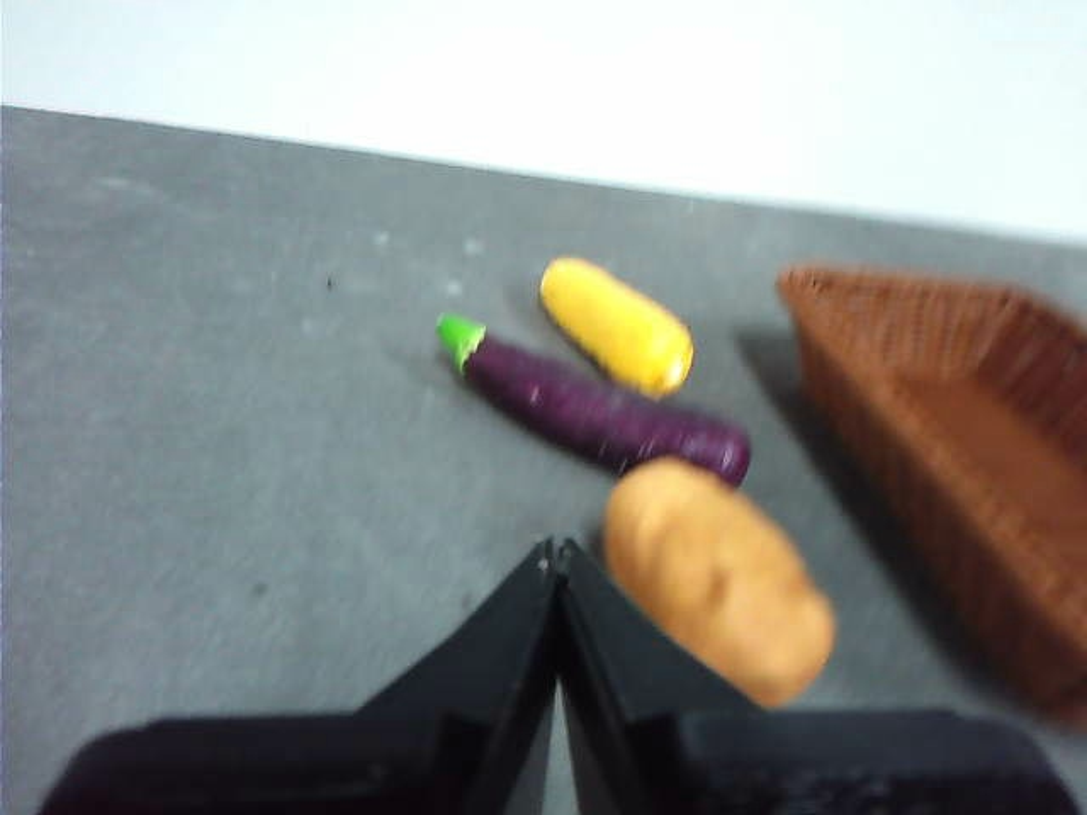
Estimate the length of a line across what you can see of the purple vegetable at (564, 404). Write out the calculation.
Actual span ≈ 15.8 cm
Edge pixels: (450, 360), (744, 475)
Apparent span = √((744 - 450)² + (475 - 360)²) = 316 px
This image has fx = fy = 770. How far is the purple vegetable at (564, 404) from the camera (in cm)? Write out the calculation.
Distance = focal length · actual span / apparent span = 770 · 15.8 / 316 = 38.5 cm
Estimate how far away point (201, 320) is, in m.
0.413
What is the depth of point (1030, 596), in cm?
26.3
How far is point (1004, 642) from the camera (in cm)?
29.3
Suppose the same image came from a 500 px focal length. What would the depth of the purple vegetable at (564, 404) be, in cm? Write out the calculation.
Distance = focal length · actual span / apparent span = 500 · 15.8 / 316 = 25.0 cm
